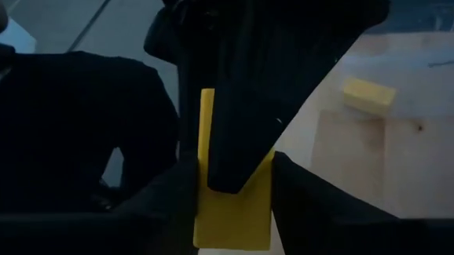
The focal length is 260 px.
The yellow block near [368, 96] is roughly 1.6 in across.
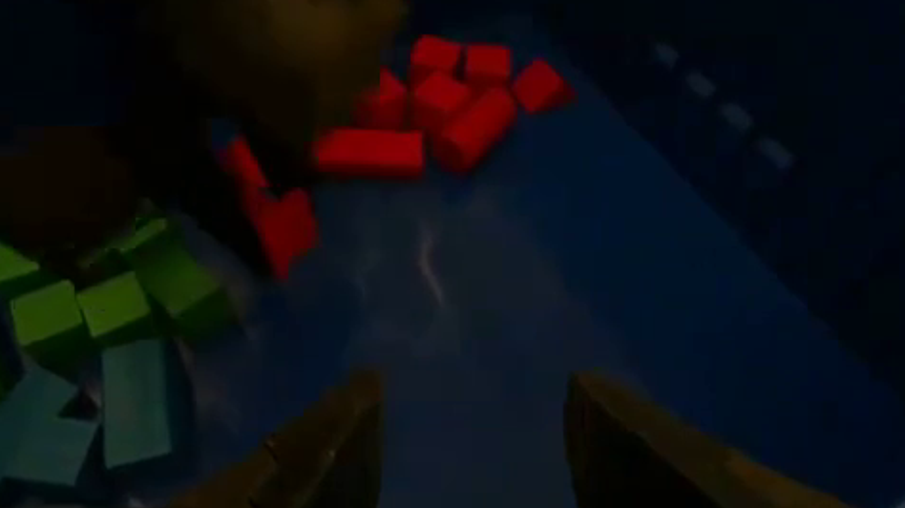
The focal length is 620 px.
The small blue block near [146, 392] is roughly 1.5 in across.
